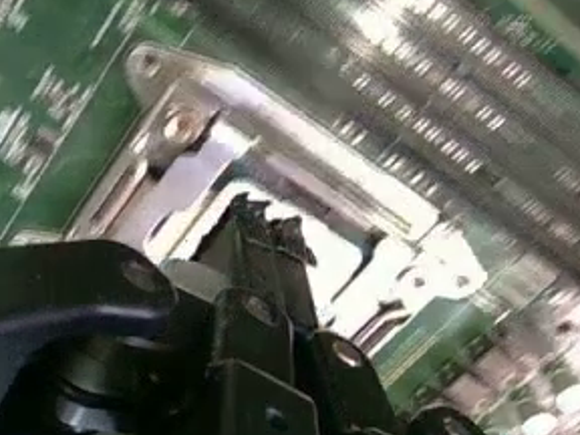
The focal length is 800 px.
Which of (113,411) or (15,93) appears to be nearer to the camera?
(113,411)

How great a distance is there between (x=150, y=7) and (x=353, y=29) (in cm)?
4.3

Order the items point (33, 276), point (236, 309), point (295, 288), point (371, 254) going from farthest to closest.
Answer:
point (371, 254), point (295, 288), point (236, 309), point (33, 276)

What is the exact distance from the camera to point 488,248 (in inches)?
7.96

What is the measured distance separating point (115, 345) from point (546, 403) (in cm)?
15.6

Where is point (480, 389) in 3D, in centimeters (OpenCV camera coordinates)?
(5.1, 4.7, 21.9)

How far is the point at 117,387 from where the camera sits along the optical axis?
106 mm

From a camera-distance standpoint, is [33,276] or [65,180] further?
[65,180]

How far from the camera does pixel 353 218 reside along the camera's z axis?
7.58 inches

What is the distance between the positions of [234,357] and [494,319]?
0.12 metres

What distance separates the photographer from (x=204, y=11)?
0.17m

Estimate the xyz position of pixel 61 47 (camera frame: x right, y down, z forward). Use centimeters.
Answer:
(-5.0, -3.7, 17.3)

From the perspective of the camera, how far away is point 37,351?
0.335ft

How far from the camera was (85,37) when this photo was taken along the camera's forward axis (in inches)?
6.79

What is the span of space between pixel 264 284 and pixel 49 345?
4.3cm

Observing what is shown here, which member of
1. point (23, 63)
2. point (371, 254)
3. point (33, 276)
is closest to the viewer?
point (33, 276)

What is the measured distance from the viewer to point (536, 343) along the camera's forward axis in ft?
0.71

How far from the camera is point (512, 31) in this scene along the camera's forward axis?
0.18 m

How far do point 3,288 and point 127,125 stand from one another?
96 mm

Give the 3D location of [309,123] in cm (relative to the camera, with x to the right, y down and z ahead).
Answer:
(0.4, -2.1, 18.3)

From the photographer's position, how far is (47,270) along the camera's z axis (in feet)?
0.32

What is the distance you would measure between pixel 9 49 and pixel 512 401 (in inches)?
6.28
